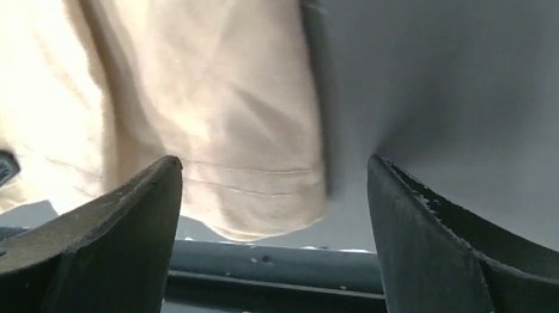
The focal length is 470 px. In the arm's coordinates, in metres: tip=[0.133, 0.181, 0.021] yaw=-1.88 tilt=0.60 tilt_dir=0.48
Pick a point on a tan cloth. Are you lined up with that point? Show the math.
Tan cloth: at (101, 10)
Spot straight below the gripper: (282, 154)
Error right in the image ≈ -0.071 m
Error up in the image ≈ 0.039 m
Image right, in the arm's axes = (cos(yaw), sin(yaw)) = (cos(-1.88), sin(-1.88)) = (-0.304, -0.953)
Image up, in the arm's axes = (-sin(yaw), cos(yaw)) = (0.953, -0.304)
Move = error right * image right + error up * image up = -0.071 * (-0.304, -0.953) + 0.039 * (0.953, -0.304) = (0.059, 0.056) m
New position = tip + move = (0.133, 0.181) + (0.059, 0.056) = (0.192, 0.237) m
Distance to move = sqrt(0.059^2 + 0.056^2) = 0.081 m
Lined up (within 0.02 m)? 0.081 >= 0.02, so no
